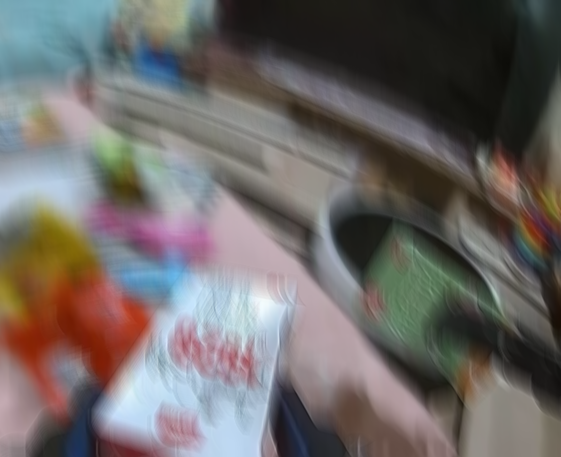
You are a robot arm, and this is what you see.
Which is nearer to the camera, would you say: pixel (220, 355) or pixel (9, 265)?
pixel (220, 355)

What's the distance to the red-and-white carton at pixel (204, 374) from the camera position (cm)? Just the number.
10

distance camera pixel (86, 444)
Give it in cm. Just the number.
8

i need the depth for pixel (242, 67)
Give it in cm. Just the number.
126

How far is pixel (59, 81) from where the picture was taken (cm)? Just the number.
135

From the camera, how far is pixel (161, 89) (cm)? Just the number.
132

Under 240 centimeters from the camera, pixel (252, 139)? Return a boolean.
True

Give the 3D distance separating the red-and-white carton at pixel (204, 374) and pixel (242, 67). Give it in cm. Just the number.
132

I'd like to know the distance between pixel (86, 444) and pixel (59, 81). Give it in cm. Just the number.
171

